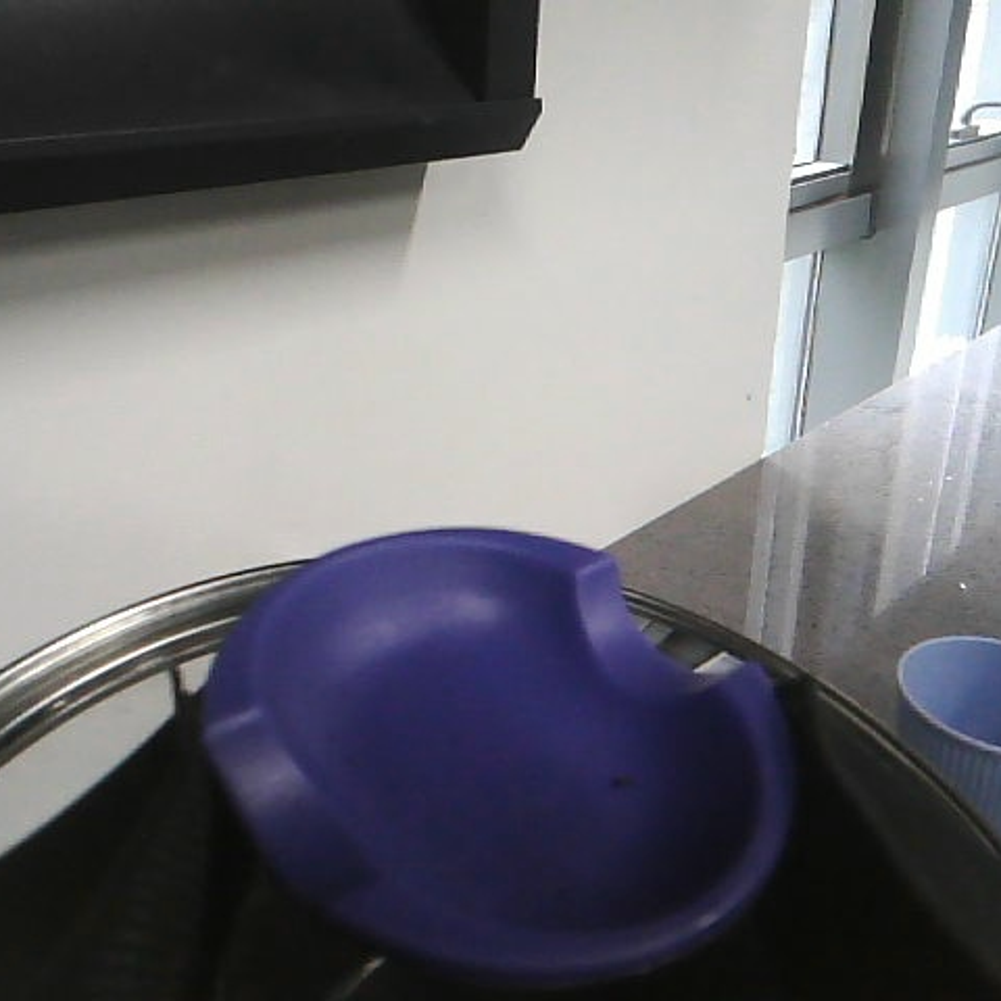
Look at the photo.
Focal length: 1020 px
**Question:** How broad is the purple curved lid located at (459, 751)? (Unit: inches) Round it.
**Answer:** 2 in

